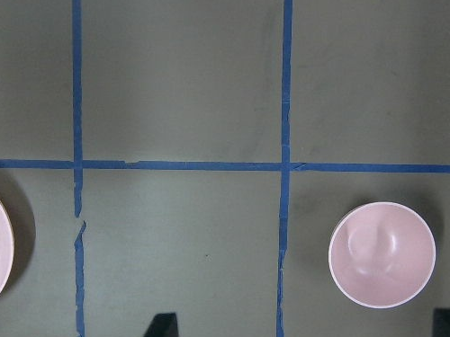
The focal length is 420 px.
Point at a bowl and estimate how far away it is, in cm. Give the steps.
Position in the image: (382, 247)
Opposite edges: (328, 255), (435, 255)
Size in pixels = 435 - 328 = 107 px
True size ~ 11.7 cm
Depth = focal length * true size / size in pixels = 420 * 11.7 / 107 = 45.9 cm
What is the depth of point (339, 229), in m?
0.499
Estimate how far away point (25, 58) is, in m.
0.473
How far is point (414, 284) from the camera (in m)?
0.473
